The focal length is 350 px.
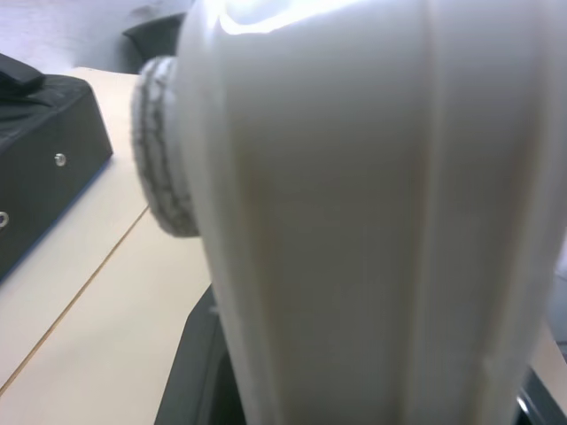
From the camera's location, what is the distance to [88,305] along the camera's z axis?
275 mm

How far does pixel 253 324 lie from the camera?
56 mm

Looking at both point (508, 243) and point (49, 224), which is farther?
point (49, 224)

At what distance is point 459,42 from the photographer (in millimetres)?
46

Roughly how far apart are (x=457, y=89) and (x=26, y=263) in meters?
0.361

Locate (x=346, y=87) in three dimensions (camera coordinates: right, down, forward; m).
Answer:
(0.009, -0.017, 0.047)

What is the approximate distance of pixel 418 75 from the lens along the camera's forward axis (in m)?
0.047

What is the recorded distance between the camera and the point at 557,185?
0.048m

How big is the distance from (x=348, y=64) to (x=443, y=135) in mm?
16

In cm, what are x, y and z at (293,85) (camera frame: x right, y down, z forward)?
(0.1, -1.7, 4.7)

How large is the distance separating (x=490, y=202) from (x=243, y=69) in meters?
0.040

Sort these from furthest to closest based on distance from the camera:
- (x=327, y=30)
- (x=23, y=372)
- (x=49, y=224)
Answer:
(x=49, y=224) → (x=23, y=372) → (x=327, y=30)

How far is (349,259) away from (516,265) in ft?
0.084

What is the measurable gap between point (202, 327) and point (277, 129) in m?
0.040

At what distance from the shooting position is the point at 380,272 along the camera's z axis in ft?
0.177

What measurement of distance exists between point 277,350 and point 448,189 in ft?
0.121

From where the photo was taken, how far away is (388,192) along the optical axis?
0.164ft

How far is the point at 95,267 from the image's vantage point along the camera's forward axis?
0.991 feet

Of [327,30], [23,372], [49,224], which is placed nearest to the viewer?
[327,30]

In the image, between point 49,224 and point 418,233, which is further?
point 49,224

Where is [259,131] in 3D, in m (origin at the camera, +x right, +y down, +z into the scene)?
(-0.003, -0.011, 0.048)

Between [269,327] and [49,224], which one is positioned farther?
[49,224]

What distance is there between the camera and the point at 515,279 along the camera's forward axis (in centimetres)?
5.4
